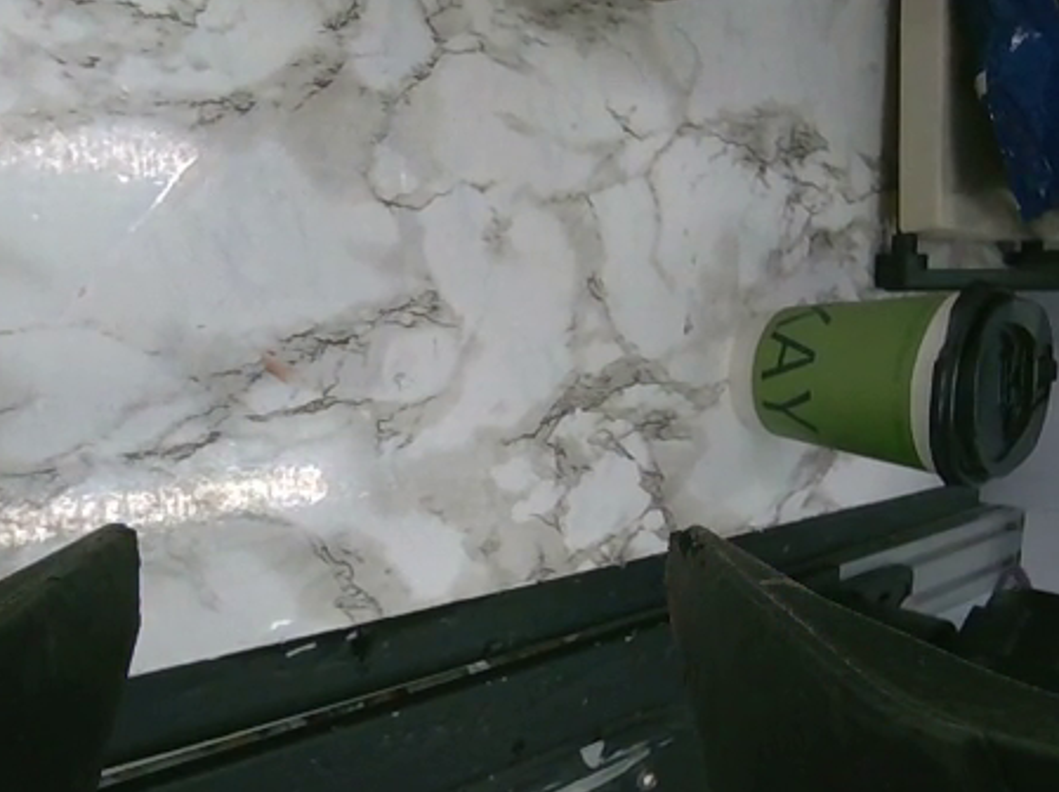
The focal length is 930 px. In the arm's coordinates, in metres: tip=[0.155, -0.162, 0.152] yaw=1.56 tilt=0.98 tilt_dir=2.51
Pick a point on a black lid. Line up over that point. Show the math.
Black lid: at (994, 371)
Going straight down, the gripper lands at: (84, 446)
Offset right in the image ≈ 0.339 m
Offset up in the image ≈ 0.012 m
Image right, in the arm's axes = (cos(yaw), sin(yaw)) = (cos(1.56), sin(1.56)) = (0.011, 1.000)
Image up, in the arm's axes = (-sin(yaw), cos(yaw)) = (-1.000, 0.011)
Move = offset right · image right + offset up · image up = 0.339 · (0.011, 1.000) + 0.012 · (-1.000, 0.011) = (-0.008, 0.339) m
Goal = tip + move = (0.155, -0.162) + (-0.008, 0.339) = (0.147, 0.177) m
Length of the move = √((-0.008)² + 0.339²) = 0.339 m
Lined up before moving (within 0.02 m)? 0.339 ≥ 0.02, so no
